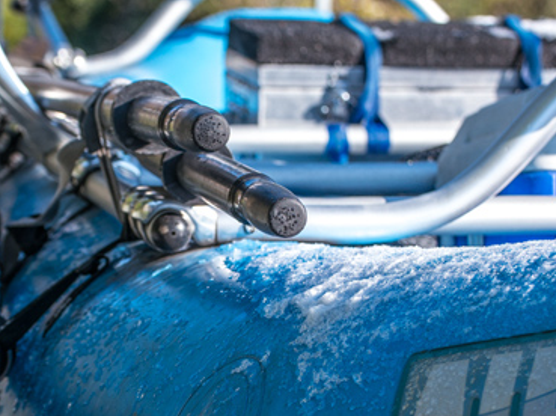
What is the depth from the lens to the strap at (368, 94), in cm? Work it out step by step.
Edge pixels: (354, 15), (371, 154)
Actual span across the view ≈ 33.2 cm
Apparent span = √((371 − 354)² + (154 − 15)²) = 140 px
Focal length ≈ 1130 px
Distance from the camera = focal length × actual span / apparent span = 1130 × 33.2 / 140 = 268.0 cm
